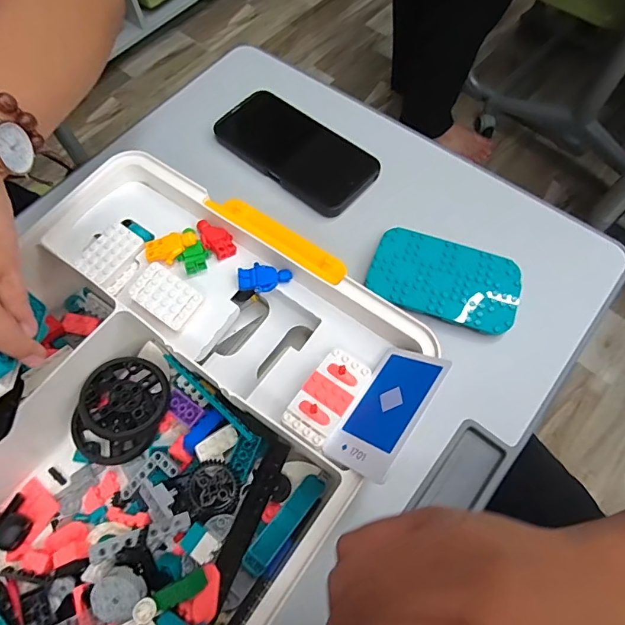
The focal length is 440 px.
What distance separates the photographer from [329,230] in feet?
1.375

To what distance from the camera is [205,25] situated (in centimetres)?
147.8

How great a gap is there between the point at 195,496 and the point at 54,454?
11.9 cm

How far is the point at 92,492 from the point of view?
31.8cm

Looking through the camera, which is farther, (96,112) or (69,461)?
(96,112)

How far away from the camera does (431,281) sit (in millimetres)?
382

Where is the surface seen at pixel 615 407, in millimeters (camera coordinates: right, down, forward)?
(648, 203, 949)

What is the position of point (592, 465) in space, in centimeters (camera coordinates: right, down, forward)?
(57.3, 31.3, 90.5)

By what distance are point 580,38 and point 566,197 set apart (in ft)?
1.666

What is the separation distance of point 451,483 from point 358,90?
1.342 m

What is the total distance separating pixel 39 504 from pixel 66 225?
8.12 inches

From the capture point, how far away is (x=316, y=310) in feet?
1.074

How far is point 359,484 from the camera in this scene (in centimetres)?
25.1

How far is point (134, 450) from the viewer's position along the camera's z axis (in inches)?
12.78

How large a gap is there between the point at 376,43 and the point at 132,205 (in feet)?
4.415

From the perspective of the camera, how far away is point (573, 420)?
0.938m

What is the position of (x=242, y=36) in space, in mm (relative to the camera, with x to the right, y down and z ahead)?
(-237, -932, 1498)

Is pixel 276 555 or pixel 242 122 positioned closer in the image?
pixel 276 555

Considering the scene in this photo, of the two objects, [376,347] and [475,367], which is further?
[475,367]

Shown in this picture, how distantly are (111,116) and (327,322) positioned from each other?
1.340m

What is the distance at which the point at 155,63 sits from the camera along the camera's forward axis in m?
1.411

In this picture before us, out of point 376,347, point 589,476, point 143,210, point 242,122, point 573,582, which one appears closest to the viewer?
point 573,582

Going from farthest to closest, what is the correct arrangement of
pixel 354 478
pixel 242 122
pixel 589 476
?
1. pixel 589 476
2. pixel 242 122
3. pixel 354 478
